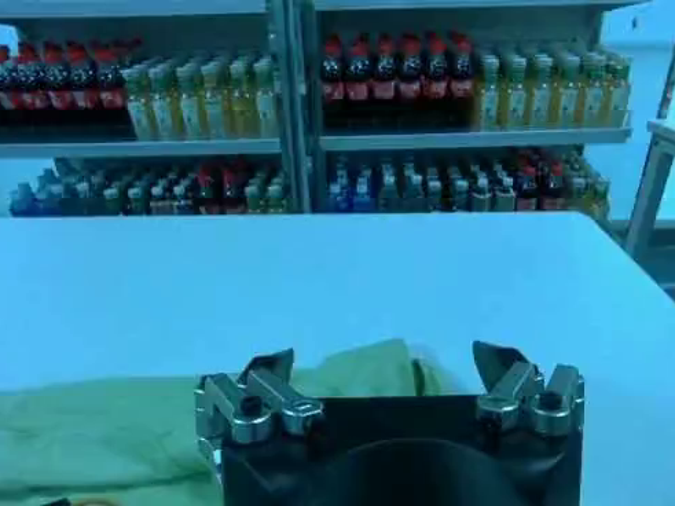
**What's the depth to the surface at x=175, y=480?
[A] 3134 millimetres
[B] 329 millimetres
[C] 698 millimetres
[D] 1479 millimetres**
[B]

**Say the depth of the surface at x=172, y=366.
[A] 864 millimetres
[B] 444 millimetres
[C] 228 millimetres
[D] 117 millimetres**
[B]

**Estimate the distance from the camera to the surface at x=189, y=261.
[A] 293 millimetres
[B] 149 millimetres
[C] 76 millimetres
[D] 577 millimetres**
[D]

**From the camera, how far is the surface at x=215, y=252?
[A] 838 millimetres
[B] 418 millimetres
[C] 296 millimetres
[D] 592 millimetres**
[D]

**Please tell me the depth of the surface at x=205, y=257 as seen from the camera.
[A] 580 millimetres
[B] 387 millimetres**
[A]

